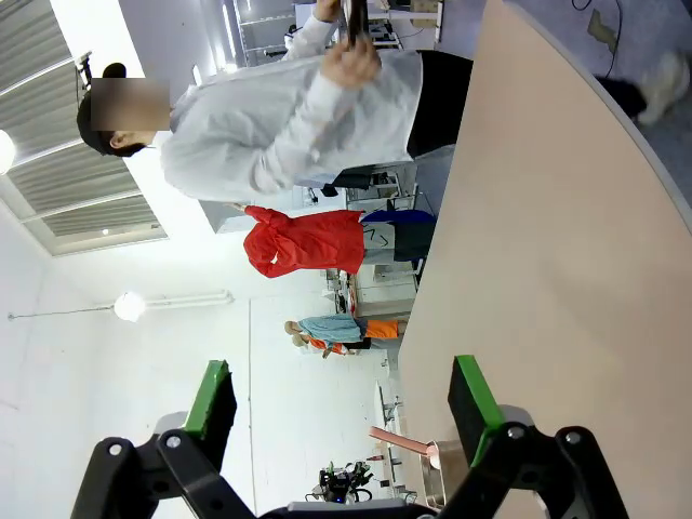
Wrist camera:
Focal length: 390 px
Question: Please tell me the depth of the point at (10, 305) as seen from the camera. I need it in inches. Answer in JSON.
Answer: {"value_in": 136.1}

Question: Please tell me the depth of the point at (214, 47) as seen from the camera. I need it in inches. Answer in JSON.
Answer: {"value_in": 148.7}

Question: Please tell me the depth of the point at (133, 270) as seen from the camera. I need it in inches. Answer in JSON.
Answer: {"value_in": 194.6}

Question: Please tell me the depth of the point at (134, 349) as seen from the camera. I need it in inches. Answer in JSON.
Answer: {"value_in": 206.1}

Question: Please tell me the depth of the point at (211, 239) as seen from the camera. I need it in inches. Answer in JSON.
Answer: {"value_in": 185.6}

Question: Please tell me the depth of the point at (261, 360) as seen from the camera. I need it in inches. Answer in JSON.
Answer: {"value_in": 228.3}

